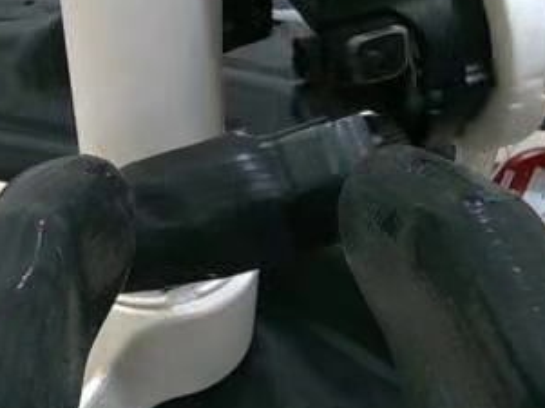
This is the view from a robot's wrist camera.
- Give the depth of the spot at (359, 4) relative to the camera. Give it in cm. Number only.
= 15.9
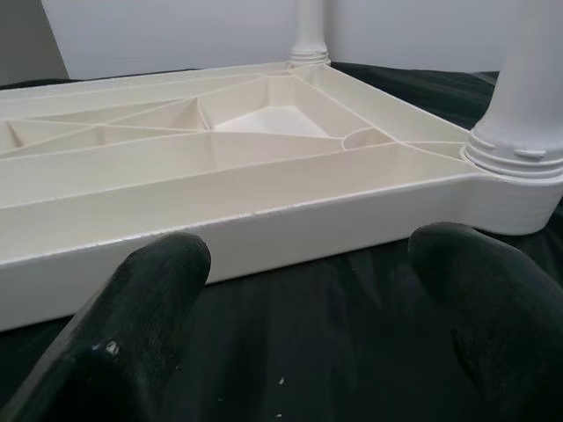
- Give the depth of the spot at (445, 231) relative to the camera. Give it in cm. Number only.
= 8.6
